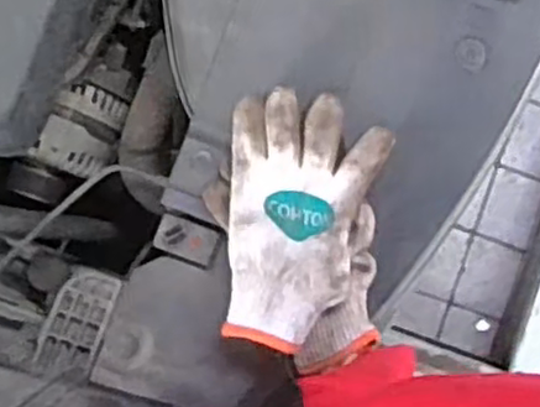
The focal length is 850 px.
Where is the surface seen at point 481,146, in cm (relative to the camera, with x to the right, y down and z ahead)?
(17.9, -4.8, 71.5)

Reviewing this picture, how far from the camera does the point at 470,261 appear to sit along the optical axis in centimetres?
175.3

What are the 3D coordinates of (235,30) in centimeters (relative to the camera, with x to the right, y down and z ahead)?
(-2.7, -13.5, 66.9)

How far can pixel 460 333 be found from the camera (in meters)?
1.752

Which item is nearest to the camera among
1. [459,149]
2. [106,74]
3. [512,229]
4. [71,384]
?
[71,384]

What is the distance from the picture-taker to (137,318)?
669 millimetres

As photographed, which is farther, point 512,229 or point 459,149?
point 512,229

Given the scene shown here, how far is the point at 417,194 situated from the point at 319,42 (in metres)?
0.153

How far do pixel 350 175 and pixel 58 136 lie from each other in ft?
1.126

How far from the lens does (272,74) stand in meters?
0.664

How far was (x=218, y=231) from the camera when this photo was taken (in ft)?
2.196

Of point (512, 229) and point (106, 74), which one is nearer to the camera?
point (106, 74)

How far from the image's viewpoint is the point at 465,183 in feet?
2.343

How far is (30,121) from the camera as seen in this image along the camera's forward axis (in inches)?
27.18

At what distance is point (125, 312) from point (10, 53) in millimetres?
216

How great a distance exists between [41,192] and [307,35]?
37.3 centimetres

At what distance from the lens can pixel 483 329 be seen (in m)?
1.747

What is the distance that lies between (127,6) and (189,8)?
17.6cm

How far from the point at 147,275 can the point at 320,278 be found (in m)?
0.141

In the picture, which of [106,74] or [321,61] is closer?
[321,61]

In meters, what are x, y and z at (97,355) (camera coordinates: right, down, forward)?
(-0.134, 0.118, 0.662)

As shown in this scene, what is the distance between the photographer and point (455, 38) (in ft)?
2.284

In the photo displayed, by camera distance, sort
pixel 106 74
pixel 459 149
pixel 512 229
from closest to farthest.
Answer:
pixel 459 149, pixel 106 74, pixel 512 229
